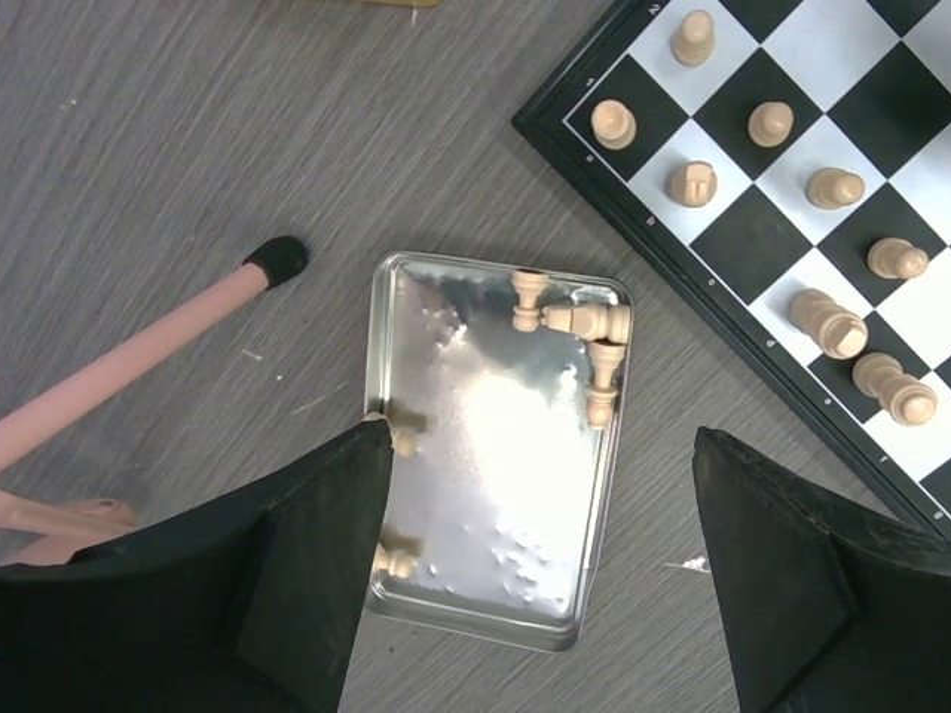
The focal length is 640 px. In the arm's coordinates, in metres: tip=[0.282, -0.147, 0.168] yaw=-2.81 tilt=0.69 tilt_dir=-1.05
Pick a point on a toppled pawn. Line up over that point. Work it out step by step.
Toppled pawn: at (589, 320)
Going straight down, the gripper lands at: (590, 339)
Gap right in the image ≈ 0.000 m
Gap up in the image ≈ 0.009 m
Image right, in the arm's axes = (cos(yaw), sin(yaw)) = (cos(-2.81), sin(-2.81)) = (-0.946, -0.326)
Image up, in the arm's axes = (-sin(yaw), cos(yaw)) = (0.326, -0.946)
Move = gap right · image right + gap up · image up = 0.000 · (-0.946, -0.326) + 0.009 · (0.326, -0.946) = (0.003, -0.009) m
Goal = tip + move = (0.282, -0.147) + (0.003, -0.009) = (0.285, -0.156) m
Distance to move = √(0.003² + (-0.009)²) = 0.009 m
Lined up before moving (within 0.02 m)? 0.009 < 0.02, so yes
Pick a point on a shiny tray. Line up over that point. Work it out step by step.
Shiny tray: at (501, 482)
Going straight down, the gripper lands at: (590, 339)
Gap right in the image ≈ -0.045 m
Gap up in the image ≈ -0.076 m
Image right, in the arm's axes = (cos(yaw), sin(yaw)) = (cos(-2.81), sin(-2.81)) = (-0.946, -0.326)
Image up, in the arm's axes = (-sin(yaw), cos(yaw)) = (0.326, -0.946)
Move = gap right · image right + gap up · image up = -0.045 · (-0.946, -0.326) + (-0.076) · (0.326, -0.946) = (0.018, 0.087) m
Goal = tip + move = (0.282, -0.147) + (0.018, 0.087) = (0.300, -0.060) m
Distance to move = √(0.018² + 0.087²) = 0.089 m
Lined up before moving (within 0.02 m)? 0.089 ≥ 0.02, so no
